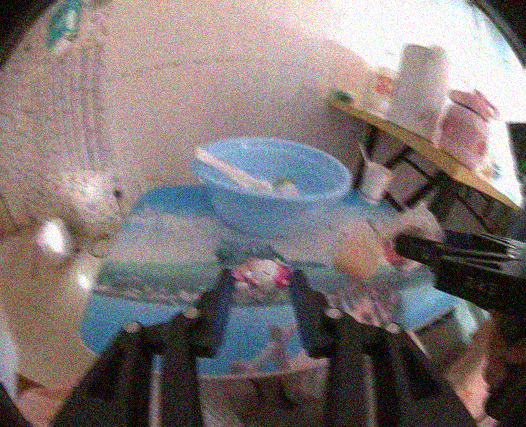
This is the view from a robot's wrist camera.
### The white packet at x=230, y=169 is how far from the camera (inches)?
About 11.3 inches from the camera.

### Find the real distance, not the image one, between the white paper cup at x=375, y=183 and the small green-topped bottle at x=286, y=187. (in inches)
My estimate is 8.8 inches.

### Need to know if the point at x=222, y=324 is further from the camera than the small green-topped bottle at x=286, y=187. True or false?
False.

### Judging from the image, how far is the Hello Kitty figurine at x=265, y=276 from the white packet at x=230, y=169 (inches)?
They're about 8.3 inches apart.

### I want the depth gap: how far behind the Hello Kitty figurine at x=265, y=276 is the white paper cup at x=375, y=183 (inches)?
11.3 inches.

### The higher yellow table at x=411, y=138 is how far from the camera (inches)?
Roughly 11.3 inches from the viewpoint.

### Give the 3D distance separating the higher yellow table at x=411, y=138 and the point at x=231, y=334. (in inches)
That's roughly 17.1 inches.

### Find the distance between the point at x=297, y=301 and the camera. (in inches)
Depth: 3.9 inches.

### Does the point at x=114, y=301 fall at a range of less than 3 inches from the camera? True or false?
False.

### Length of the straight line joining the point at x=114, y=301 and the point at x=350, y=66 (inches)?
Roughly 36.7 inches.

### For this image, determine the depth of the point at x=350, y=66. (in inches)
I'd estimate 21.3 inches.

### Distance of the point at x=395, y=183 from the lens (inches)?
22.5 inches from the camera.

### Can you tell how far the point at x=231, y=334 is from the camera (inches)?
Close to 7.2 inches.

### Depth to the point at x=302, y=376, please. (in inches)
It's 6.2 inches away.

